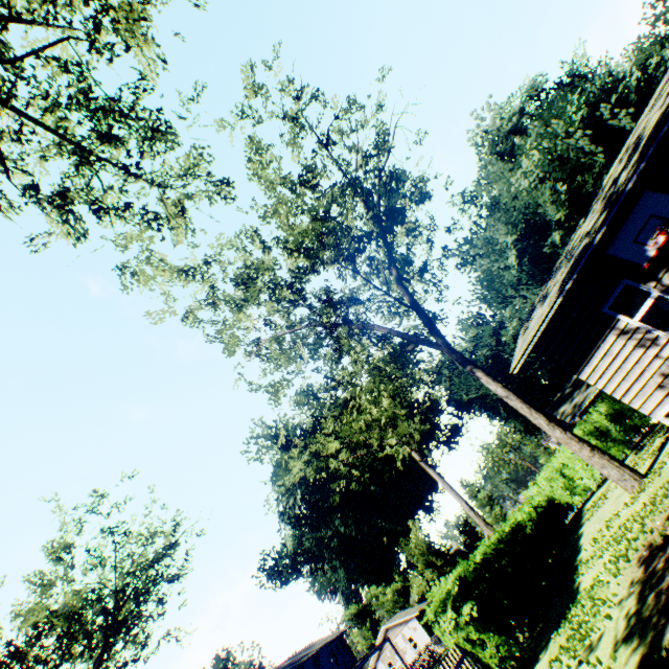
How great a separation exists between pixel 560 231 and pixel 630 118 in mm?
9122

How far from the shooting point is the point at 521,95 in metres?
34.9

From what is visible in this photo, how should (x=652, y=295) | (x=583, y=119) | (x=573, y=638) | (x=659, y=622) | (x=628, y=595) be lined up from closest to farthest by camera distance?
(x=659, y=622) < (x=628, y=595) < (x=573, y=638) < (x=652, y=295) < (x=583, y=119)

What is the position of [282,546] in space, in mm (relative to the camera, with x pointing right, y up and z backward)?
(-6516, -26657, -42125)

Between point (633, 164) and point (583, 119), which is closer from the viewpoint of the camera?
point (633, 164)

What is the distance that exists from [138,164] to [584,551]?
18975 millimetres

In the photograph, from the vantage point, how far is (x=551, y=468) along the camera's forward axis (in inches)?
902

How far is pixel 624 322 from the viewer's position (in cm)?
954

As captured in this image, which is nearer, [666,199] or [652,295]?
[666,199]

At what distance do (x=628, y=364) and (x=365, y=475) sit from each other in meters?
30.3

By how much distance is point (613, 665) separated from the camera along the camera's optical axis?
15.5 ft

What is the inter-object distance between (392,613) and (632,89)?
8074cm

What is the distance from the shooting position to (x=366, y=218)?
1886 cm

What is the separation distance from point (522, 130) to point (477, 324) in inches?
1111

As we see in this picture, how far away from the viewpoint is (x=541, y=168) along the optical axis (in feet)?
86.6

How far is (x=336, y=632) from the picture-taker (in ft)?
128

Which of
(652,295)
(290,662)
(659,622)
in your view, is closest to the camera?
(659,622)

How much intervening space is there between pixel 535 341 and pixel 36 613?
3774 centimetres

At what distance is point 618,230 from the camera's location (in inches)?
360

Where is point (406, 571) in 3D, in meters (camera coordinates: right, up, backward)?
(12.02, -39.75, -56.16)

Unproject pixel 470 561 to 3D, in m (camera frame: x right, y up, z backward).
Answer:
(4.10, -6.83, -10.05)

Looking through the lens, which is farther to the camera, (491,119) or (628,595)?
(491,119)

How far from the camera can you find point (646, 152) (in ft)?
26.0
